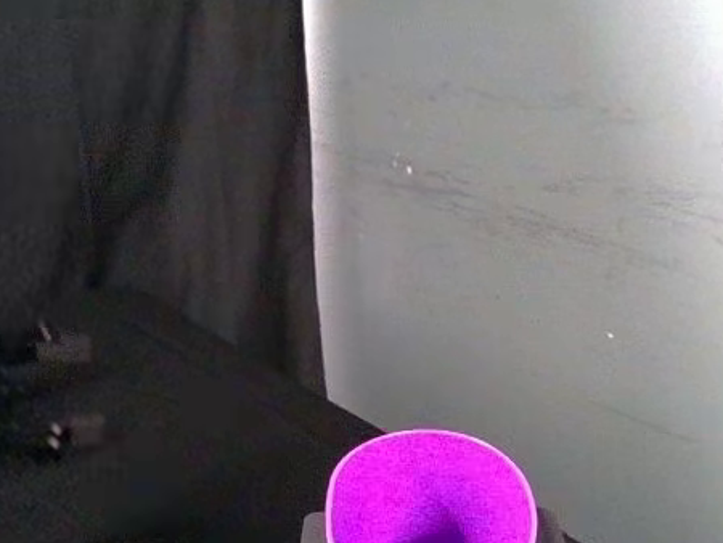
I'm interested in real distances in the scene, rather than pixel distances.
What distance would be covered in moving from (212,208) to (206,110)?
5.53 inches

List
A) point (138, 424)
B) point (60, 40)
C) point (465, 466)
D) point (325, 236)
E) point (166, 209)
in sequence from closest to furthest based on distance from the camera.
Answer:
point (465, 466)
point (138, 424)
point (60, 40)
point (166, 209)
point (325, 236)

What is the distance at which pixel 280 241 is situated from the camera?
3.044ft

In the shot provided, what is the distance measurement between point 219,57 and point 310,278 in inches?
13.11

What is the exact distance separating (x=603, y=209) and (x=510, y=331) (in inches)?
7.87

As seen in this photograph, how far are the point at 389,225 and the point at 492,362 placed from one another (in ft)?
0.802

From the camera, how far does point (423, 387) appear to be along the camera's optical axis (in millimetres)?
934

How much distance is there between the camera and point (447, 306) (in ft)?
2.845

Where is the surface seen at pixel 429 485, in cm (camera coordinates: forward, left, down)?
(16.3, -1.8, 5.6)

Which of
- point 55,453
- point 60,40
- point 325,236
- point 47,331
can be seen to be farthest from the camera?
point 325,236

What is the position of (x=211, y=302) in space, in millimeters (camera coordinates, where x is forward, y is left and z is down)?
(982, 230, 49)

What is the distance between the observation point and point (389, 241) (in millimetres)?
923

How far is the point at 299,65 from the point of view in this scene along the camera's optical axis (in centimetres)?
86.6

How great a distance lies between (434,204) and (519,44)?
228mm

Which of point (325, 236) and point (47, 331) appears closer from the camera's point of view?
point (47, 331)

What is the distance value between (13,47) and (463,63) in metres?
0.522

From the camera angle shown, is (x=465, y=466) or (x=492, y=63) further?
(x=492, y=63)

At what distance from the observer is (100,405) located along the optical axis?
1.964 feet

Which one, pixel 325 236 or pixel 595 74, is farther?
pixel 325 236

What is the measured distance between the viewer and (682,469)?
2.203ft

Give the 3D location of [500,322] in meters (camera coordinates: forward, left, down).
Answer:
(0.807, -0.179, 0.066)

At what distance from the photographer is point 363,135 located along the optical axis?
36.13 inches

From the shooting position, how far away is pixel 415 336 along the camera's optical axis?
922 millimetres
